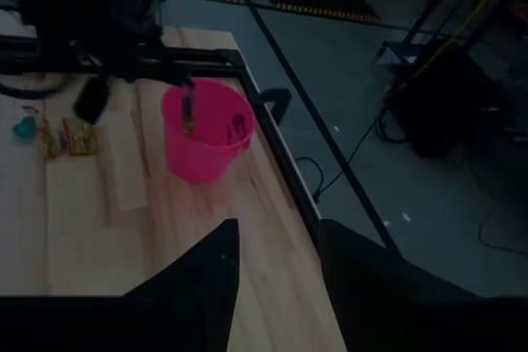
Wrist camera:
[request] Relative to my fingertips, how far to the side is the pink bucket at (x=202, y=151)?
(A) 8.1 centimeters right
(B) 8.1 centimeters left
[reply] B
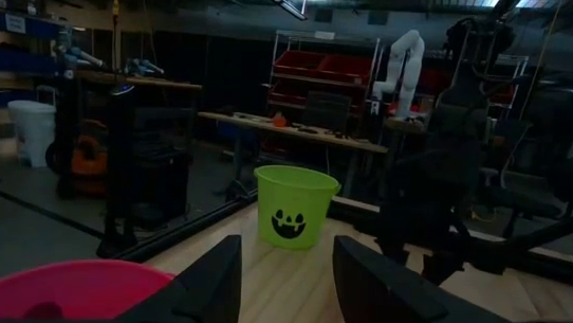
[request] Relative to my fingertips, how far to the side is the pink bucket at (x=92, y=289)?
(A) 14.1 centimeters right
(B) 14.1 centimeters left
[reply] B
